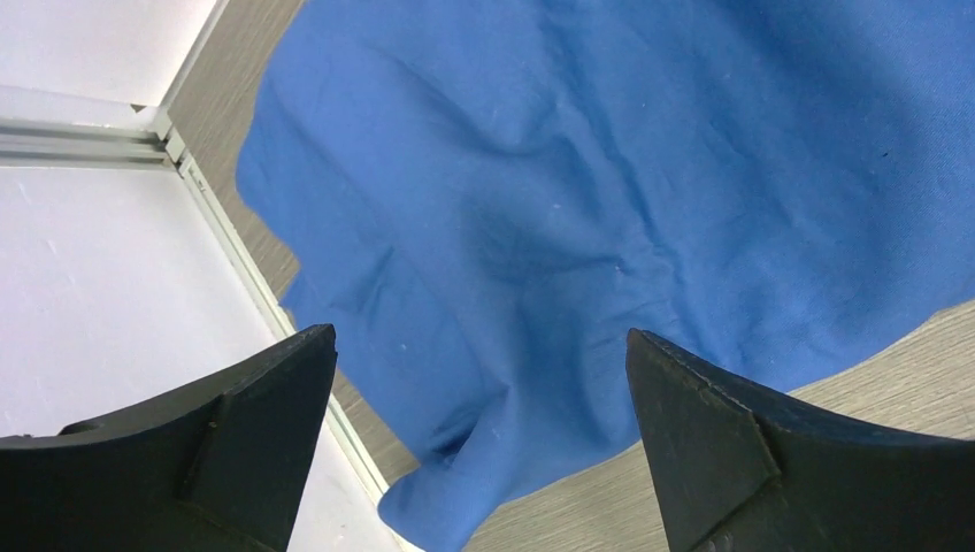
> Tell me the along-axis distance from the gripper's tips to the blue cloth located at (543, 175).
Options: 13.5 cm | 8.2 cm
13.5 cm
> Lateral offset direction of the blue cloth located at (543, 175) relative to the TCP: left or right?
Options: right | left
right
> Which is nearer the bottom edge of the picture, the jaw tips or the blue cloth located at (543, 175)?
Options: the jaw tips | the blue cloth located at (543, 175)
the jaw tips
